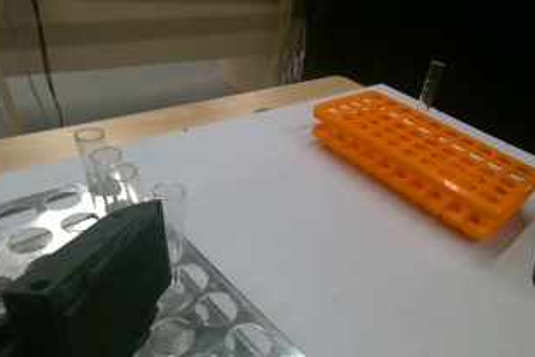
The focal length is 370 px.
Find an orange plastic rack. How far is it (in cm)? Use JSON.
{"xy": [470, 184], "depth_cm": 35.7}
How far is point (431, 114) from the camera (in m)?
0.600
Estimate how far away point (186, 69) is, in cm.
232.1
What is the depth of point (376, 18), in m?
1.359
